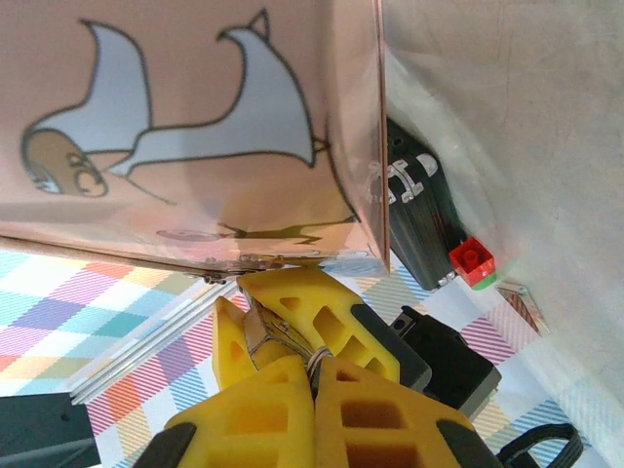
Range to the spot at pixel (561,215)? Answer in meters. Leave out the unit. Answer: 0.22
Range to the spot at pixel (49,289)? Answer in meters. Leave out the unit. Answer: 0.69
Range to the key at (317,362)? Answer in meters. Leave out the unit. Answer: 0.09
Range to the spot at pixel (456,414)? Answer in meters. Leave out the unit. Answer: 0.06
Range to the spot at pixel (277,419)? Answer in meters. Leave out the unit. Answer: 0.07
